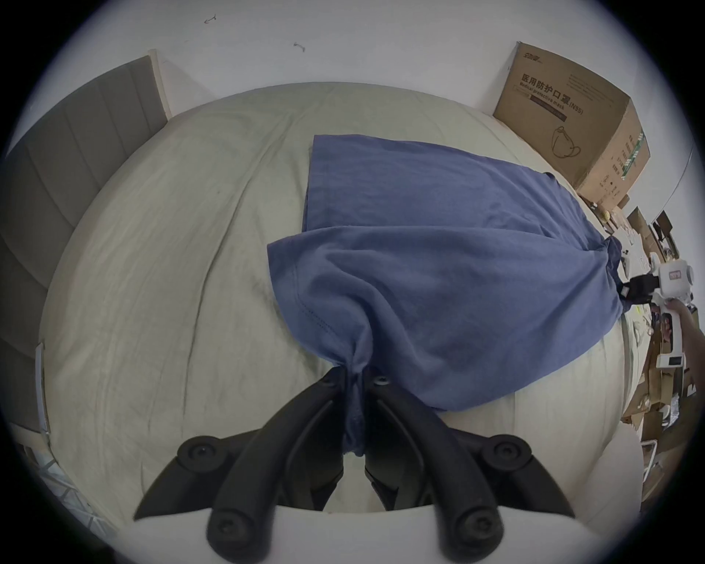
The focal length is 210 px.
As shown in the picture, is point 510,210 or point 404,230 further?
point 510,210

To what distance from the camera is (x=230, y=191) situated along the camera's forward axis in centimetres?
19.1

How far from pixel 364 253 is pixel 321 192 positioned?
8.1 centimetres

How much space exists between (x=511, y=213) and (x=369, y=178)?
195 mm

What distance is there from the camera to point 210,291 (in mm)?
137

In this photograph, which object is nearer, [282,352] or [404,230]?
[282,352]

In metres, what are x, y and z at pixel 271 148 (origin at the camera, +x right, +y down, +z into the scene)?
(-0.113, -0.186, 0.238)

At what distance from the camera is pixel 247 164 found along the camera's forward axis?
21.8 centimetres

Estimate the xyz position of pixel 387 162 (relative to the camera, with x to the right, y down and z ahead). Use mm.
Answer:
(43, -152, 233)

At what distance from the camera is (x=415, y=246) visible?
6.99 inches

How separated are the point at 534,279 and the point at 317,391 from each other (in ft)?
0.833

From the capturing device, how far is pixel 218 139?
265 millimetres

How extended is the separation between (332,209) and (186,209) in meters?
0.170

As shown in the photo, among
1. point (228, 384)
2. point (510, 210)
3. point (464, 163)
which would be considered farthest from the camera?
point (464, 163)

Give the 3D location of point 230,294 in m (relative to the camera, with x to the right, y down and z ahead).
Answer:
(-0.091, 0.009, 0.138)

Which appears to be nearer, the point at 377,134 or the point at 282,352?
the point at 282,352

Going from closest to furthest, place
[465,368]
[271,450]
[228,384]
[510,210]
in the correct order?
[271,450], [228,384], [465,368], [510,210]

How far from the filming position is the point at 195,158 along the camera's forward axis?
234mm

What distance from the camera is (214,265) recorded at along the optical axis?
0.148 m

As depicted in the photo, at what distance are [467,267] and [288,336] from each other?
0.531 ft

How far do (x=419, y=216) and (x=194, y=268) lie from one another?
20.9cm

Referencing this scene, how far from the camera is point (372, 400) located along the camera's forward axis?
83 millimetres

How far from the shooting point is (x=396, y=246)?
0.577 ft
